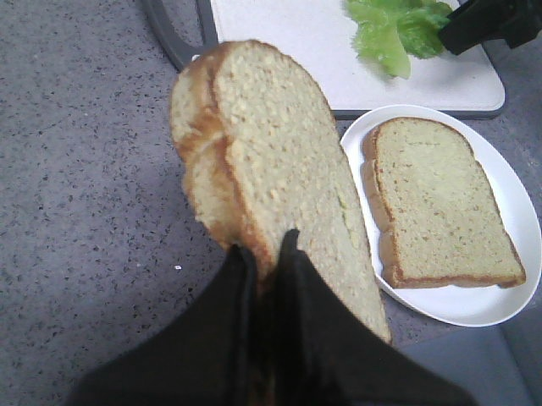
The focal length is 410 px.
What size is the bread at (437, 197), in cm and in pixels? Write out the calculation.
True size ≈ 14.1 cm
Edge pixels: (421, 118), (456, 284)
Size in the image = √((456 − 421)² + (284 − 118)²) = 170 px
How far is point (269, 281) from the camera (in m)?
0.113
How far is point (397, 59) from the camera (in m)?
0.379
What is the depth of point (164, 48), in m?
0.326
